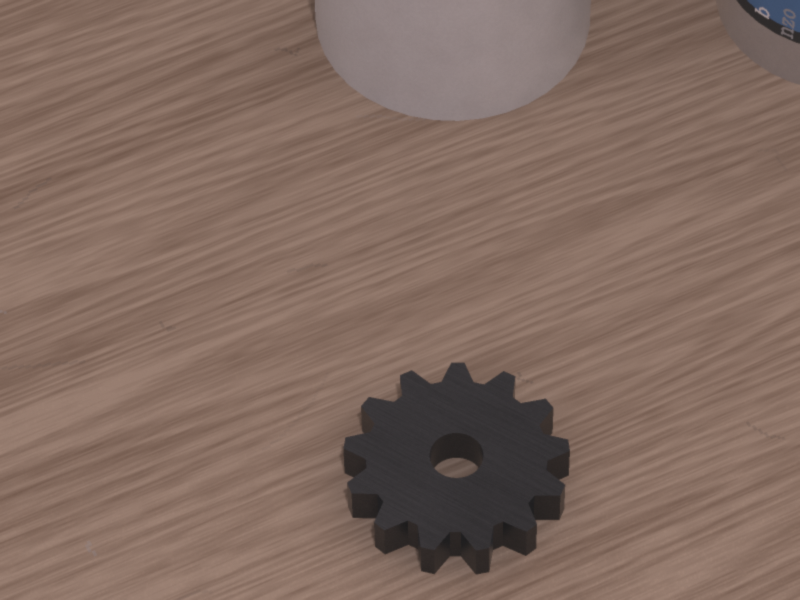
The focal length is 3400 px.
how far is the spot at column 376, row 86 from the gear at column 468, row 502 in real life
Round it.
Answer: Measured point to point, the gear at column 468, row 502 and the spot at column 376, row 86 are 5 inches apart.
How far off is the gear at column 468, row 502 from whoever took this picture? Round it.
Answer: The gear at column 468, row 502 sits 30 inches from the camera.
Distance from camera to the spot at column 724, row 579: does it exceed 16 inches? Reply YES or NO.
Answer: YES
